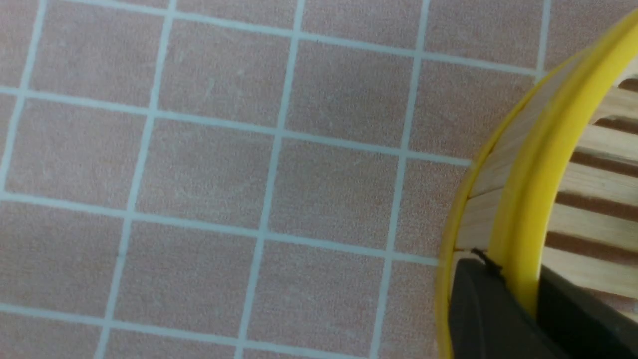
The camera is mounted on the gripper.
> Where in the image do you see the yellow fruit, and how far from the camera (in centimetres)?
not visible
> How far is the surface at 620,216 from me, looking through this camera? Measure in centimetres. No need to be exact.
approximately 15 centimetres
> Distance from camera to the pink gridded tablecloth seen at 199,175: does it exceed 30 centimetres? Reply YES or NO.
NO
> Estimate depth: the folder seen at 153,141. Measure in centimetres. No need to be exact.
can't see any folder
